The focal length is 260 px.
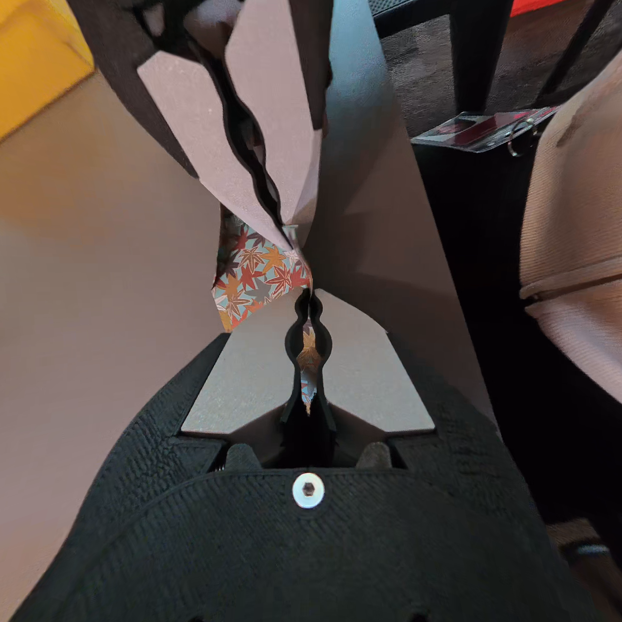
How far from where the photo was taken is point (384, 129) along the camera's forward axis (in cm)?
15.7

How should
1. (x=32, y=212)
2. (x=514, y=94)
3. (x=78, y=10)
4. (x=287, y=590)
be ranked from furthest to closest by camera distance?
(x=514, y=94), (x=32, y=212), (x=78, y=10), (x=287, y=590)

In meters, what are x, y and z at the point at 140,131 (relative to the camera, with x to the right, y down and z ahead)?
(-0.143, -0.152, 0.220)

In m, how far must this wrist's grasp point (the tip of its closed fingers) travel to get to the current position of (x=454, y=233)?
0.144

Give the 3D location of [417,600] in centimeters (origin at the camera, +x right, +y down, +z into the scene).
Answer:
(1.5, 4.2, 3.8)

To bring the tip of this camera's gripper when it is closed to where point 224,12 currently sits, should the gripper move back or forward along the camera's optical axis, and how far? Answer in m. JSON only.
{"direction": "back", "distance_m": 0.044}

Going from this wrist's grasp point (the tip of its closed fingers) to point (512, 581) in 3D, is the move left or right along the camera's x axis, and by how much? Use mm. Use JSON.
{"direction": "right", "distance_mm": 31}

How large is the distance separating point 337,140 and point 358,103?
26 mm

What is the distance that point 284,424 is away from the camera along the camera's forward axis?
0.231ft

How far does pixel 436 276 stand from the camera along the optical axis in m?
0.137

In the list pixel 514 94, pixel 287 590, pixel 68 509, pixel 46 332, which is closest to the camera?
pixel 287 590

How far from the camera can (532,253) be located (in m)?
0.164

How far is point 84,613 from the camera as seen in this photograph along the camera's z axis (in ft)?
0.120

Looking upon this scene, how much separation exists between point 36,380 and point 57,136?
9.04 inches

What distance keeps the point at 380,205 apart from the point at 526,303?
119 millimetres

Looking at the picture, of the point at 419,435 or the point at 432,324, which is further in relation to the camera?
the point at 432,324

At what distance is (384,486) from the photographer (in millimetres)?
50

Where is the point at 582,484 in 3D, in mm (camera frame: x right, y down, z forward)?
(204, 130, 196)

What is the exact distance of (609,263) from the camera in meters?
0.117

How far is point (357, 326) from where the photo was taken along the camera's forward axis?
98 millimetres

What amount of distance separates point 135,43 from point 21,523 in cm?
30.6

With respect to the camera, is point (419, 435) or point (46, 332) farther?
point (46, 332)

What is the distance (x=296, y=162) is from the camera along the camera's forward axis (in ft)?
0.370

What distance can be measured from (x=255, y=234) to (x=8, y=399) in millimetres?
249

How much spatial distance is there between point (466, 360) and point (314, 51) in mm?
141

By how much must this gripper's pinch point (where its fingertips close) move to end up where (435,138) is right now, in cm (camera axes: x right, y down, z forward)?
(12.9, -16.8, 12.6)

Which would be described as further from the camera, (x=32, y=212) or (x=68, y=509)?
(x=32, y=212)
